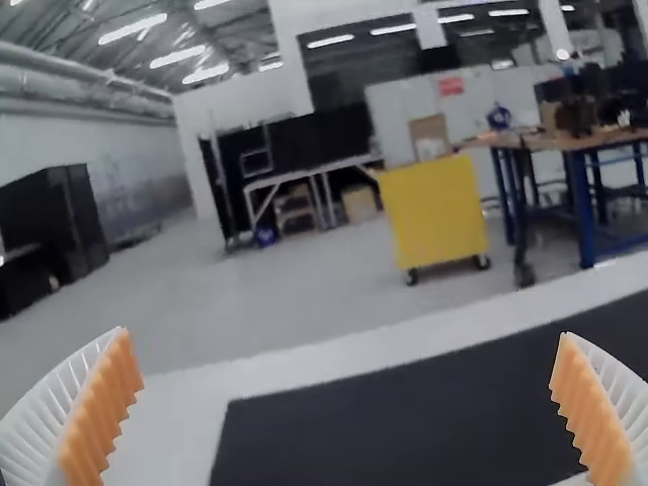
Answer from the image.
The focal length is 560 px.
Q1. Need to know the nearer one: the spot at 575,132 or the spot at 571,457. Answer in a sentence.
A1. Depth-wise, of the spot at 575,132 and the spot at 571,457, the nearer is the spot at 571,457.

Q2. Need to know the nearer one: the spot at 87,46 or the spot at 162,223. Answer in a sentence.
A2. Depth-wise, of the spot at 87,46 and the spot at 162,223, the nearer is the spot at 87,46.

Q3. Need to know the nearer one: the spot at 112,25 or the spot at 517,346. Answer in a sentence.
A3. Depth-wise, of the spot at 112,25 and the spot at 517,346, the nearer is the spot at 517,346.

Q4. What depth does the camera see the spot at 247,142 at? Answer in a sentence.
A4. The spot at 247,142 appears at a camera distance of 23.6 feet.

